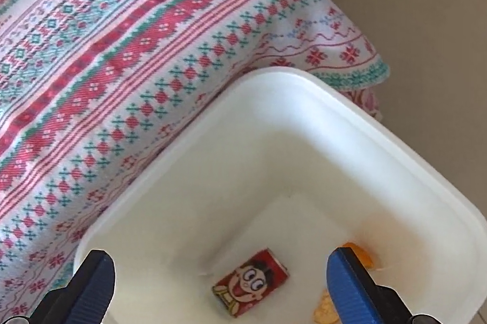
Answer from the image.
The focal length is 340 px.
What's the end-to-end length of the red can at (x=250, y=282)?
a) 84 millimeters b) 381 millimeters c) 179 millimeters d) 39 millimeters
a
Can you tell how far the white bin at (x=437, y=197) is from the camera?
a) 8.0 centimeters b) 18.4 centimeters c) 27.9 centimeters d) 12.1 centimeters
b
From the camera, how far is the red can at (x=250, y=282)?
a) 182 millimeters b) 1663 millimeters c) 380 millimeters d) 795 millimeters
c
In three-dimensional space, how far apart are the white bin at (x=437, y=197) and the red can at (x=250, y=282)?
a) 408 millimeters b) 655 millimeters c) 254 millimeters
c
